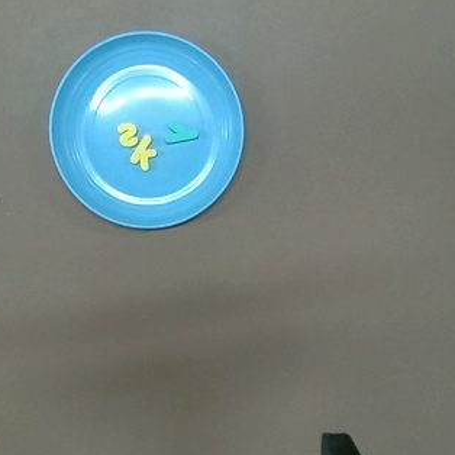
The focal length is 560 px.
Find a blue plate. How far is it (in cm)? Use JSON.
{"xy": [145, 191], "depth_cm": 59.8}
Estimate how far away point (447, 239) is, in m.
0.627
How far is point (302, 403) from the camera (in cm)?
65.1
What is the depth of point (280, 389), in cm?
64.7
